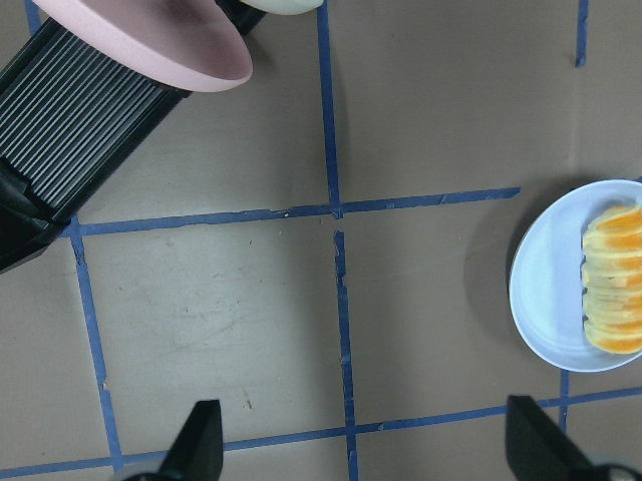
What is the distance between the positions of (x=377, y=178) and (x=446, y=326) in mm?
175

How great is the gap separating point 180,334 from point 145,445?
130 millimetres

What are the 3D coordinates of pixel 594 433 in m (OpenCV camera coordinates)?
(0.313, 0.229, 0.551)

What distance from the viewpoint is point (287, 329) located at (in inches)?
18.70

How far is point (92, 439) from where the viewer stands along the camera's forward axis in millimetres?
480

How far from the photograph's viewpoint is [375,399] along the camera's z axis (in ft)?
1.659

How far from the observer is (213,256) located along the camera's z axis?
17.65 inches

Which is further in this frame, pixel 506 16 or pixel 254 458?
pixel 254 458

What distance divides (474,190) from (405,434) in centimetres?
27.8

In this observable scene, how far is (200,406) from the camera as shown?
0.442 feet

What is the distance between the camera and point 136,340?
0.460 metres

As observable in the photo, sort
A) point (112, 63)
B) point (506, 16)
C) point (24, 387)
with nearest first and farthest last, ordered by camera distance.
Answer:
point (112, 63), point (506, 16), point (24, 387)

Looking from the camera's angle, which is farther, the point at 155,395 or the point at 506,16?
the point at 155,395

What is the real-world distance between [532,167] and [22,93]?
463 mm

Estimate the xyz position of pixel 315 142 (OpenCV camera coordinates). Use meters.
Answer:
(-0.013, -0.089, 0.432)

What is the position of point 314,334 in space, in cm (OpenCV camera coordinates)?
(-1.5, 9.7, 48.0)

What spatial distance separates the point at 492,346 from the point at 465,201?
0.164 metres

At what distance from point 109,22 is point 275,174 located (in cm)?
22.3

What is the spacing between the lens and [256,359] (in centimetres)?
47.9

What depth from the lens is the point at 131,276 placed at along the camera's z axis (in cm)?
44.4

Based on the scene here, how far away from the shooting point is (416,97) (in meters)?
0.432

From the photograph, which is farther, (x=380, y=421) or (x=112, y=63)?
(x=380, y=421)

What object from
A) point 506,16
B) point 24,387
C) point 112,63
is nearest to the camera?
point 112,63
